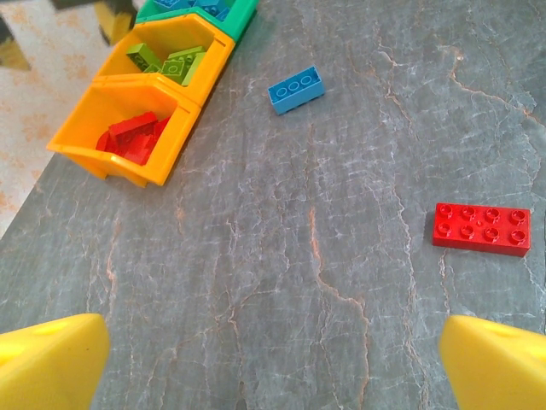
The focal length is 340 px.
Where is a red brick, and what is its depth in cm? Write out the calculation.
Pixel: (479, 229)
Endpoints: (480, 250), (483, 205)
Size in the image = √((483 - 480)² + (250 - 205)²) = 45 px
Real size ≈ 3.5 cm
Depth = focal length × real size / size in the image = 340 × 3.5 / 45 = 26.4 cm
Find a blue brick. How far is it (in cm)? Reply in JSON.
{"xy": [296, 90], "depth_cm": 40.2}
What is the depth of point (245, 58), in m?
0.503
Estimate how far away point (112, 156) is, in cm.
38.9
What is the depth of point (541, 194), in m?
0.268
